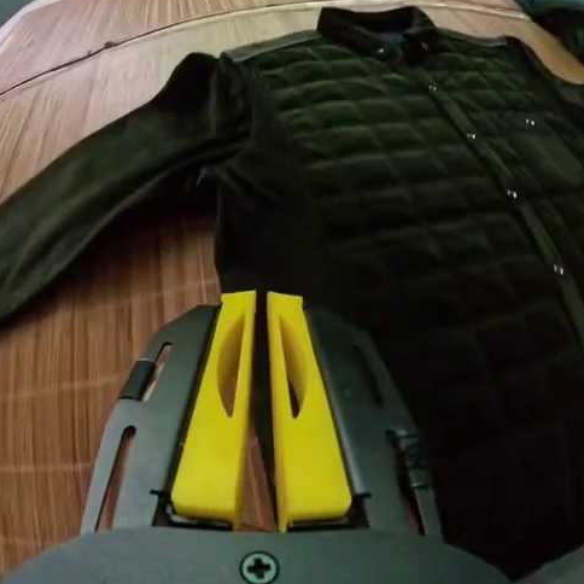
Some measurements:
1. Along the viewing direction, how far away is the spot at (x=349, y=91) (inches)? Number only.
14.2
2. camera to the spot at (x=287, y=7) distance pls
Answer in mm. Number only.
488
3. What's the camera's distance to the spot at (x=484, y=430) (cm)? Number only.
21.4
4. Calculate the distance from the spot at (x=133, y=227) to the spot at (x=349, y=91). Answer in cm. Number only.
28.7
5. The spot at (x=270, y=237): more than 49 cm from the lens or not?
No.
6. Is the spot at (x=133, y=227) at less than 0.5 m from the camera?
Yes.
